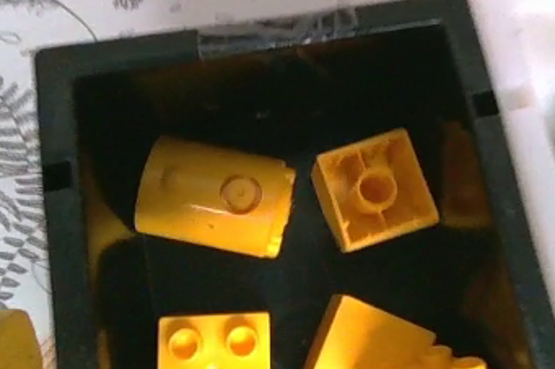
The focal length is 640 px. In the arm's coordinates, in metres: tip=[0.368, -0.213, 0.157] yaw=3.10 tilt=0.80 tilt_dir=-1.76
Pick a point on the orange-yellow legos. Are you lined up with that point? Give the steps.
Orange-yellow legos: at (214, 195)
Spot straight below the gripper: (293, 332)
Offset right in the image ≈ -0.029 m
Offset up in the image ≈ 0.042 m
Image right, in the arm's axes = (cos(yaw), sin(yaw)) = (cos(3.10), sin(3.10)) = (-0.999, 0.042)
Image up, in the arm's axes = (-sin(yaw), cos(yaw)) = (-0.042, -0.999)
Move = offset right × image right + offset up × image up = -0.029 × (-0.999, 0.042) + 0.042 × (-0.042, -0.999) = (0.027, -0.043) m
Goal = tip + move = (0.368, -0.213) + (0.027, -0.043) = (0.395, -0.256) m
Length of the move = √(0.027² + (-0.043)²) = 0.051 m
Lined up (within 0.02 m)? 0.051 ≥ 0.02, so no
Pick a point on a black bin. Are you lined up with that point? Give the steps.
Black bin: at (54, 251)
Spot straight below the gripper: (293, 332)
Offset right in the image ≈ -0.062 m
Offset up in the image ≈ 0.018 m
Image right, in the arm's axes = (cos(yaw), sin(yaw)) = (cos(3.10), sin(3.10)) = (-0.999, 0.042)
Image up, in the arm's axes = (-sin(yaw), cos(yaw)) = (-0.042, -0.999)
Move = offset right × image right + offset up × image up = -0.062 × (-0.999, 0.042) + 0.018 × (-0.042, -0.999) = (0.061, -0.021) m
Goal = tip + move = (0.368, -0.213) + (0.061, -0.021) = (0.429, -0.234) m
Length of the move = √(0.061² + (-0.021)²) = 0.065 m
Lined up (within 0.02 m)? 0.065 ≥ 0.02, so no
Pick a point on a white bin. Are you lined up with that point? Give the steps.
White bin: at (546, 20)
Spot straight below the gripper: (293, 332)
Offset right in the image ≈ 0.070 m
Offset up in the image ≈ 0.089 m
Image right, in the arm's axes = (cos(yaw), sin(yaw)) = (cos(3.10), sin(3.10)) = (-0.999, 0.042)
Image up, in the arm's axes = (-sin(yaw), cos(yaw)) = (-0.042, -0.999)
Move = offset right × image right + offset up × image up = 0.070 × (-0.999, 0.042) + 0.089 × (-0.042, -0.999) = (-0.074, -0.086) m
Goal = tip + move = (0.368, -0.213) + (-0.074, -0.086) = (0.294, -0.299) m
Length of the move = √((-0.074)² + (-0.086)²) = 0.113 m
Lined up (within 0.02 m)? 0.113 ≥ 0.02, so no
